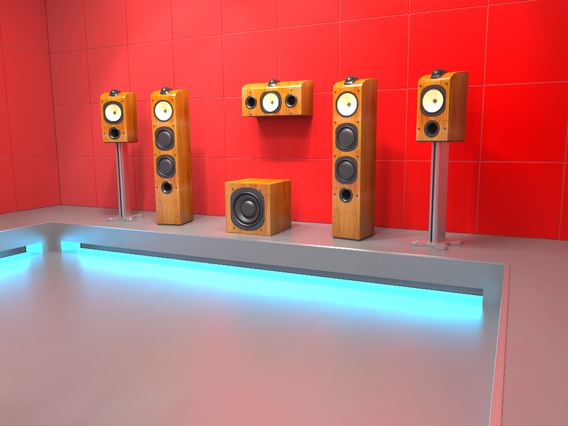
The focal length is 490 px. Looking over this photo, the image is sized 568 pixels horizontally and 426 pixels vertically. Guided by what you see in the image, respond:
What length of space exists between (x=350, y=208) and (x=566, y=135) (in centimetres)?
141

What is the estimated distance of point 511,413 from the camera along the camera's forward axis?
1202 mm

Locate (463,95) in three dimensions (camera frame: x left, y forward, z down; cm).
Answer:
(-106, 291, -70)

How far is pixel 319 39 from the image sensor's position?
12.0 feet

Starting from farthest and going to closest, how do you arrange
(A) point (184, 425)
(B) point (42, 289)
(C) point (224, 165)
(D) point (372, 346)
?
(C) point (224, 165) → (B) point (42, 289) → (D) point (372, 346) → (A) point (184, 425)

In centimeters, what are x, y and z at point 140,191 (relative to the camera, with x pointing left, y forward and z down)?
(134, 460, -20)

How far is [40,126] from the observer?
4.80 m

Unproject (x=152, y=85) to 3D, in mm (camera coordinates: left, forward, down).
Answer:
(1165, 4367, -1135)

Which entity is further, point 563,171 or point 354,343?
point 563,171

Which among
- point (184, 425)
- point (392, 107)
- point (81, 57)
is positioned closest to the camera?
point (184, 425)

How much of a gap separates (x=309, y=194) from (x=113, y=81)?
2.18 meters

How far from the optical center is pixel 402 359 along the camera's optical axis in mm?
2057

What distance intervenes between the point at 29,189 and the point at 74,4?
1.80 metres

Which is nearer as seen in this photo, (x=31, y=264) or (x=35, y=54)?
(x=31, y=264)

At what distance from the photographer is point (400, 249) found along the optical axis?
9.70 ft

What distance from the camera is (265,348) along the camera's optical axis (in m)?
2.17

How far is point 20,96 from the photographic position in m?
4.59

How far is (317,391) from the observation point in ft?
5.91

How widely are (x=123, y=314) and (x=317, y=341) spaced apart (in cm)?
106

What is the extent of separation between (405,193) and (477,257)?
36.4 inches

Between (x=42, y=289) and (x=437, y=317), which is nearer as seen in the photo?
(x=437, y=317)

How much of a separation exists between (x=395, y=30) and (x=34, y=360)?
2.96 meters

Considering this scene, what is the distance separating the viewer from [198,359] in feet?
6.79
